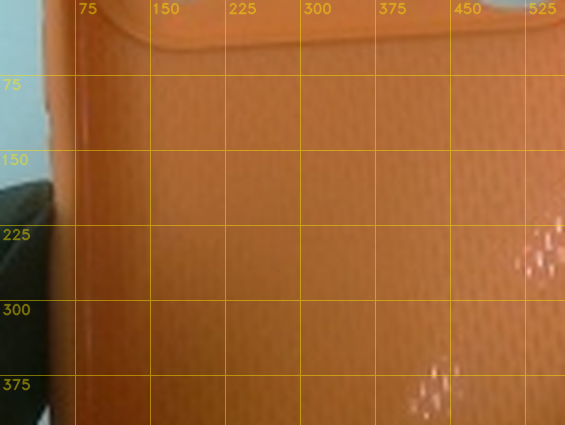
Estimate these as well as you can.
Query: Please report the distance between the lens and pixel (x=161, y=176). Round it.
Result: 9 centimetres
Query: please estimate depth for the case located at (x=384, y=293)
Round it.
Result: 9 centimetres
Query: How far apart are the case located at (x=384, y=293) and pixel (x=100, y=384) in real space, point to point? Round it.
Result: 3 centimetres
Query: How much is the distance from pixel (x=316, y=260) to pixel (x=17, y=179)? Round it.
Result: 15 centimetres
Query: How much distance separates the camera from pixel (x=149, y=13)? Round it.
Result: 10 centimetres
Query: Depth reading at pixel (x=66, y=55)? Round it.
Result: 9 centimetres
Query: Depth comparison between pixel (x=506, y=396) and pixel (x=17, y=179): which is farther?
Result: Pixel (x=17, y=179)
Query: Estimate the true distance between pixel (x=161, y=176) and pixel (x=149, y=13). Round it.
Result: 2 centimetres
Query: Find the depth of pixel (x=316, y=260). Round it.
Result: 9 centimetres
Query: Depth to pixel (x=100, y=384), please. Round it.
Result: 9 centimetres
